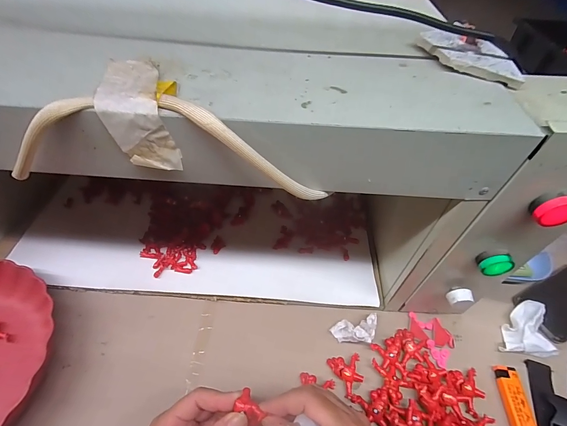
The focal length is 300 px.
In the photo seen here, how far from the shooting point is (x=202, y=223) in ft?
1.490

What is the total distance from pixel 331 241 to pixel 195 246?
0.663 ft

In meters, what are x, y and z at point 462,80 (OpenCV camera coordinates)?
(0.138, -0.102, 0.235)

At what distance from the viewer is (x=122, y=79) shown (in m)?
0.217

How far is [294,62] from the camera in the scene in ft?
0.824

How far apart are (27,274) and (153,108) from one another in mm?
329

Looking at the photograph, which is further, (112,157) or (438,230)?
(438,230)

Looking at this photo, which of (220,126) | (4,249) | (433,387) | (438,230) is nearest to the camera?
(220,126)

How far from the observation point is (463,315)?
0.411 m

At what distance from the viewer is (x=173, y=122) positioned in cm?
19.7

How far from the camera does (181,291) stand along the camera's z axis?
397mm

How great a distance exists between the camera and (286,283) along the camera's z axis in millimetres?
407

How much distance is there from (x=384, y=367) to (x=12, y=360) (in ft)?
1.450

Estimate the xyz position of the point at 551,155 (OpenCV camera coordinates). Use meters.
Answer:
(0.178, -0.038, 0.202)

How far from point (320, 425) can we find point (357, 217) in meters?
0.316

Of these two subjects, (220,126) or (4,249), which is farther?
(4,249)

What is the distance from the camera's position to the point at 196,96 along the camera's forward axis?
20.7 centimetres

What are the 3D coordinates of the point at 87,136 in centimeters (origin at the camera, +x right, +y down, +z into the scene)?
(-13.9, -5.4, 20.9)

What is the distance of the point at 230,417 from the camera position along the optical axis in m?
0.247

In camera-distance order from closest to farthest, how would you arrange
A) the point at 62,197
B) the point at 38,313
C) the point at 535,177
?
1. the point at 535,177
2. the point at 38,313
3. the point at 62,197

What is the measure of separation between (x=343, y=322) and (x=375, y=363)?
5.8 centimetres

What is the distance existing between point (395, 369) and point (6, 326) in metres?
0.493

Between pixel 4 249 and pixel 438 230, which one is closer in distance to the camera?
pixel 438 230
